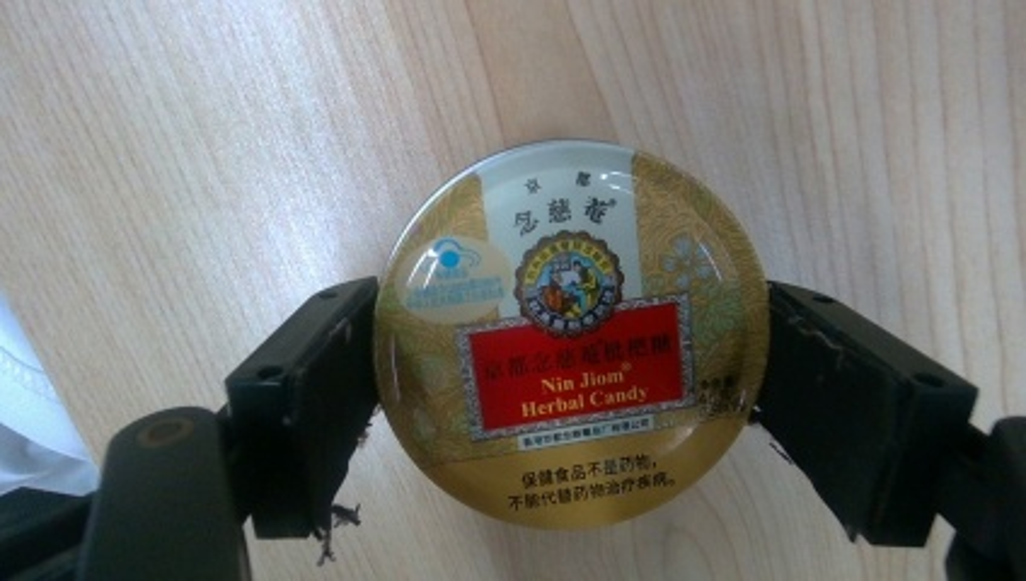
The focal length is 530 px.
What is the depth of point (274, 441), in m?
0.066
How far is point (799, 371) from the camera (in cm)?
8.1
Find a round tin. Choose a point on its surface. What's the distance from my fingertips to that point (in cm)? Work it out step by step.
Where the fingertips would meet: at (553, 320), depth ≈ 11.2 cm
Round tin: at (572, 325), depth ≈ 8.2 cm
Ahead = object depth - fingertip depth = 8.2 - 11.2 = -3.0 cm
Right of the fingertips ≈ 0.0 cm
Down from the fingertips ≈ -0.1 cm
Straight-line distance = √(ahead² + right² + down²) = √((-3.0)² + 0.0² + (-0.1)²) = 3.0 cm
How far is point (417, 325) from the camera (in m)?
0.082
